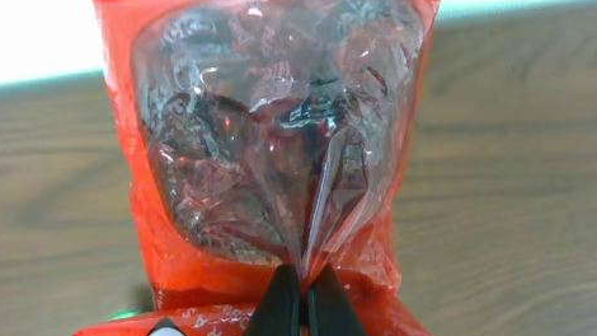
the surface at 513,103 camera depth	0.339 meters
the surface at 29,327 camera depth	0.307 meters
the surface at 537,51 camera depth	0.348 meters
